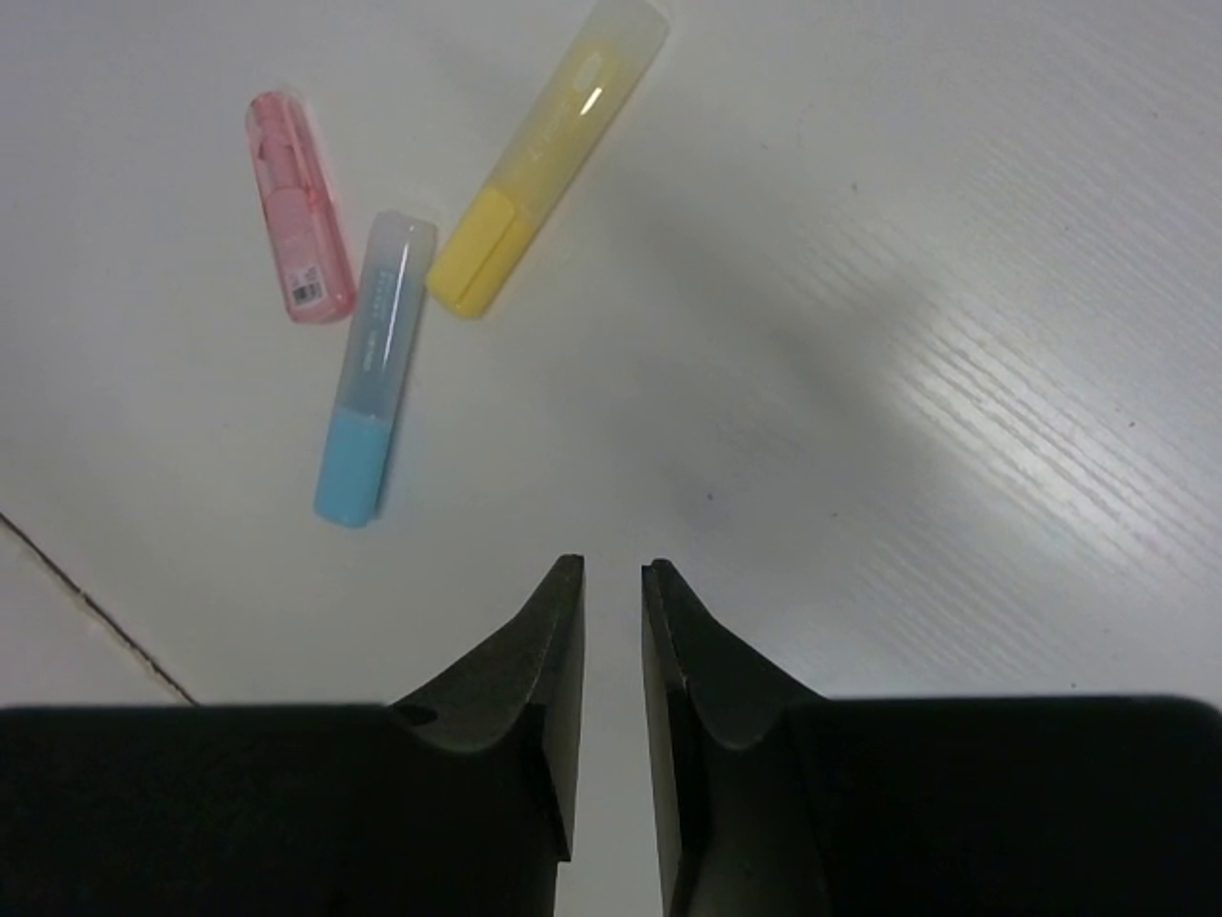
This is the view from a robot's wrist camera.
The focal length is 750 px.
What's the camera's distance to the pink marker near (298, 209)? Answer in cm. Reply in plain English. From the lens, the pink marker near (298, 209) is about 27.4 centimetres away.
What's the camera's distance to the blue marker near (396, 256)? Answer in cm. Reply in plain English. From the lens, the blue marker near (396, 256) is about 26.8 centimetres away.
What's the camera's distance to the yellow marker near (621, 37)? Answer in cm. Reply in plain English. From the lens, the yellow marker near (621, 37) is about 23.6 centimetres away.
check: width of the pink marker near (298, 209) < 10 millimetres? no
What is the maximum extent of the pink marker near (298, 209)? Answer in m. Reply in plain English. The physical length of the pink marker near (298, 209) comes to roughly 0.086 metres.
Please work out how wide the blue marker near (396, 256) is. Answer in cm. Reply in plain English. The blue marker near (396, 256) measures 2.2 centimetres across.
